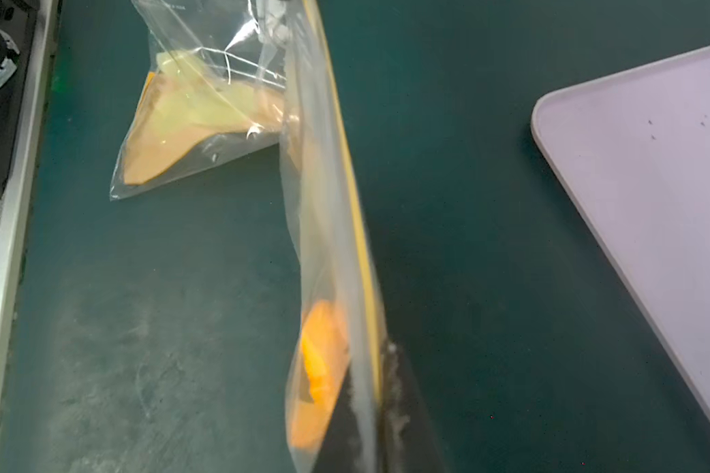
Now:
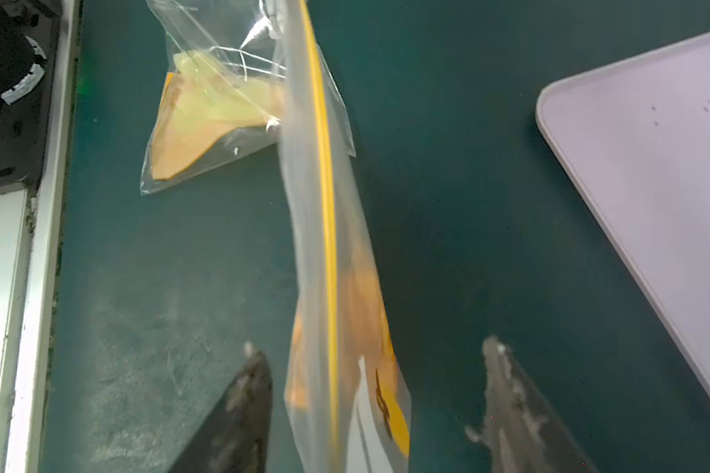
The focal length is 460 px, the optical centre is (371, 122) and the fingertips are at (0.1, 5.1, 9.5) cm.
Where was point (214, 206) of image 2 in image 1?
[192, 214]
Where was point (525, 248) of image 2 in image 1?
[519, 262]
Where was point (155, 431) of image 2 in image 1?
[118, 458]
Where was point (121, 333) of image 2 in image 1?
[86, 349]
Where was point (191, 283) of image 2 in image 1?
[165, 295]
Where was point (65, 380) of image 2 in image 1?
[22, 400]
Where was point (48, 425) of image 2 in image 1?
out of view
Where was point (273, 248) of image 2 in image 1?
[254, 260]
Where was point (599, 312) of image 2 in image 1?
[595, 331]
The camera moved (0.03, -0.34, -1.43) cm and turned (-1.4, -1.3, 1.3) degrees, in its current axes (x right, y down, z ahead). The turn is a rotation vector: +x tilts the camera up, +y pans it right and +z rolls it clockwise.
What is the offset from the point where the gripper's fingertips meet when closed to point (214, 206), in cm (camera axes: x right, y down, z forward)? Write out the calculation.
Same point in image 1: (192, 214)
Lens distortion: small
Corrected for the turn = (192, 214) rotated by (1.4, 1.3, -1.3) degrees = (207, 206)
Disparity in x = 207 - 214 = -7 px, too small to triangulate
Estimated depth ~ 33.1 cm
Right of the camera ~ -11.3 cm
Down from the camera ~ 5.7 cm
Offset = (right, down, depth) - fingertips = (-11.3, 5.7, 33.1) - (0.1, 5.1, 9.5) = (-11.4, 0.6, 23.6) cm
Between the fingers? no
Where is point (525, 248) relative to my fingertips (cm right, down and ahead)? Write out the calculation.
Same point in image 1: (519, 262)
Lens distortion: small
Corrected for the turn = (519, 262) rotated by (1.4, 1.3, -1.3) degrees = (533, 247)
Disparity in x = 533 - 525 = 8 px, too small to triangulate
Estimated depth ~ 32.5 cm
Right of the camera ~ 10.8 cm
Down from the camera ~ 8.3 cm
Offset = (right, down, depth) - fingertips = (10.8, 8.3, 32.5) - (0.1, 5.1, 9.5) = (10.7, 3.2, 23.0) cm
Between the fingers? no
